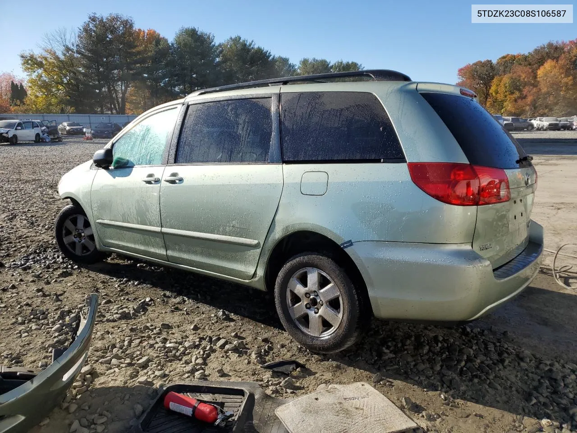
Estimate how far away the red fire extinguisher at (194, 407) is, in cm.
244.1
